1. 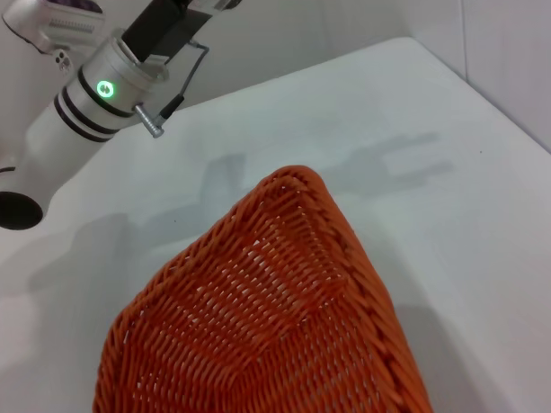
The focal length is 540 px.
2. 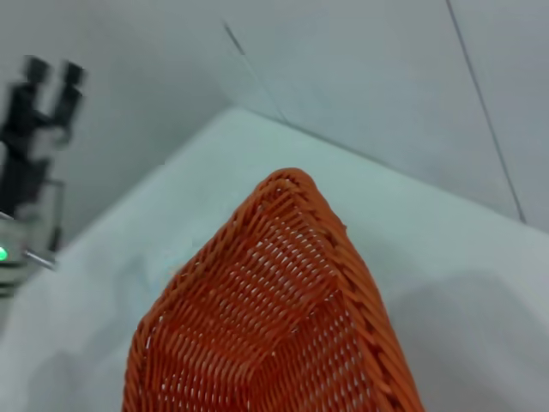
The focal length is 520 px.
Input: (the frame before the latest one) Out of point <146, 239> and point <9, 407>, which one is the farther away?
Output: Point <146, 239> is further.
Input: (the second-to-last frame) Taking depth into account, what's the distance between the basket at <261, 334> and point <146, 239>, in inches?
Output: approx 9.1 in
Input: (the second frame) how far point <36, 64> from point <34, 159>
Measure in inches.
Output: It's about 3.6 in.
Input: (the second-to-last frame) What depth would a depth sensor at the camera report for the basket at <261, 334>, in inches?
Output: About 17.7 in.
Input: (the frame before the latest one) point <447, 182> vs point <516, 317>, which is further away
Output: Probably point <447, 182>.
